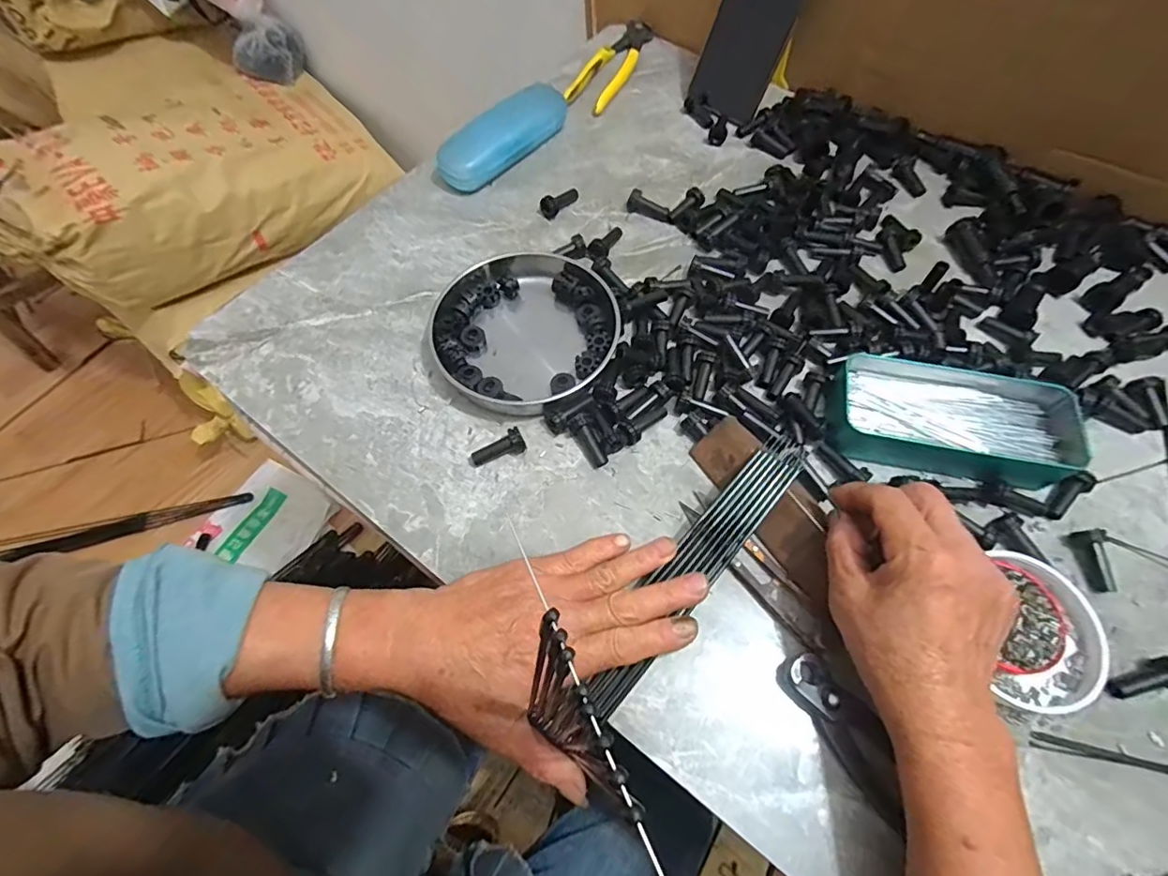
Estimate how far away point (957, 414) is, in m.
0.355
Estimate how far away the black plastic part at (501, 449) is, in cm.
37.5
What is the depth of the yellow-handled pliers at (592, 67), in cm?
58.0
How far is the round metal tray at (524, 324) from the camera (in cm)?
41.2
